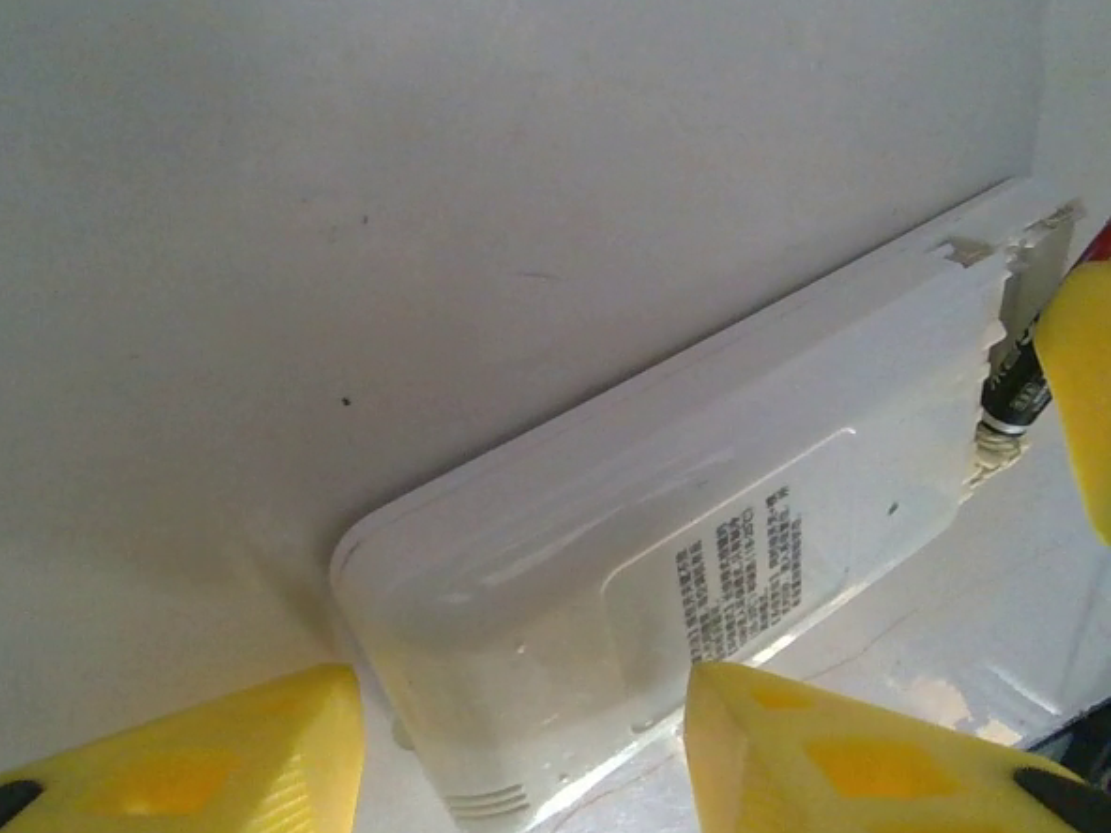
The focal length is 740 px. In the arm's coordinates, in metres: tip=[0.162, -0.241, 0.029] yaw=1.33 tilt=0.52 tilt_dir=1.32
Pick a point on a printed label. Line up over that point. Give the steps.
Printed label: at (742, 580)
Spot straight below the gripper: (523, 699)
Gap right in the picture ≈ 0.031 m
Gap up in the picture ≈ 0.010 m
Picture right, in the arm's axes = (cos(yaw), sin(yaw)) = (cos(1.33), sin(1.33)) = (0.238, 0.971)
Picture up, in the arm's axes = (-sin(yaw), cos(yaw)) = (-0.971, 0.238)
Move = gap right × picture right + gap up × picture up = 0.031 × (0.238, 0.971) + 0.010 × (-0.971, 0.238) = (-0.002, 0.032) m
Goal = tip + move = (0.162, -0.241) + (-0.002, 0.032) = (0.160, -0.209) m
Distance to move = √((-0.002)² + 0.032²) = 0.032 m
Lined up already (within 0.02 m)? 0.032 ≥ 0.02, so no
